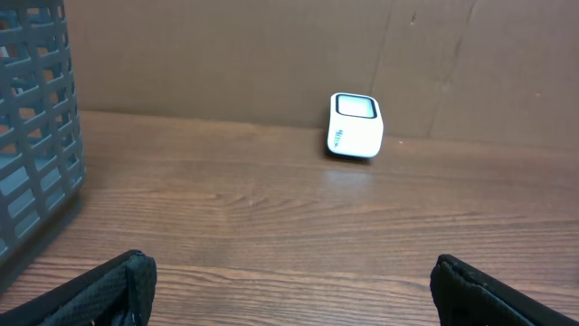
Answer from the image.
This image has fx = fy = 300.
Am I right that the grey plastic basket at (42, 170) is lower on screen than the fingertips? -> No.
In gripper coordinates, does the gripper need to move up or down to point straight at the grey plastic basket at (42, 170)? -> Down.
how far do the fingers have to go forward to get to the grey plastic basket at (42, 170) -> 16 cm.
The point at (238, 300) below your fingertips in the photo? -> Yes.
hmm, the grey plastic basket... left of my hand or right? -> Left.
